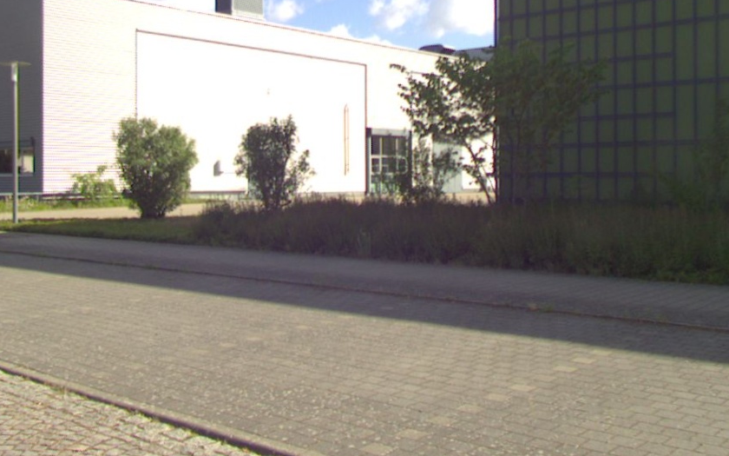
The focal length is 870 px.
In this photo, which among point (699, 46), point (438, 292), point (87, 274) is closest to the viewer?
point (438, 292)

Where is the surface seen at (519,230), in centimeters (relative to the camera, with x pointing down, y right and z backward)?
(2, 212, -1239)

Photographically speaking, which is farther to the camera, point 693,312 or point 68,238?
point 68,238

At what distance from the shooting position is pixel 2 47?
112 feet

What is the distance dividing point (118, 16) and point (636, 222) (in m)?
28.4

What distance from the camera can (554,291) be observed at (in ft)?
31.6

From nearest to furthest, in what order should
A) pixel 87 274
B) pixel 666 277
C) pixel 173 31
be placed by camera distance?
pixel 666 277
pixel 87 274
pixel 173 31

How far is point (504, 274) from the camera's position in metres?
11.1

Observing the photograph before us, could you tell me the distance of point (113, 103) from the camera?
35165 mm

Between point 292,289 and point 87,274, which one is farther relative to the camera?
point 87,274

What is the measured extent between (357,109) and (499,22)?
28.4m

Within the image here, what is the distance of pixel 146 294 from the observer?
9738 millimetres

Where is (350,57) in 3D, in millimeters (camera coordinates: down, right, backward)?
(-9120, -829, -47474)

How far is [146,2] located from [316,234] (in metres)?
25.2

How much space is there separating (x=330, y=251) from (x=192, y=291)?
4675 millimetres

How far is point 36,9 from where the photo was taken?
3271 centimetres

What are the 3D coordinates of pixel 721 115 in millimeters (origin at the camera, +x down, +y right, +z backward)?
(-2165, 6888, -17563)

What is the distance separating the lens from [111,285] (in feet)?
34.7

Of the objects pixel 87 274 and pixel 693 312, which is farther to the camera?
pixel 87 274

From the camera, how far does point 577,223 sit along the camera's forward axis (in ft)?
39.9

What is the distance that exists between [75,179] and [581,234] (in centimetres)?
2518

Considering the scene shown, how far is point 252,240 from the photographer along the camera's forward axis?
51.8 ft

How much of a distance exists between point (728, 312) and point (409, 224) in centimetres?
603
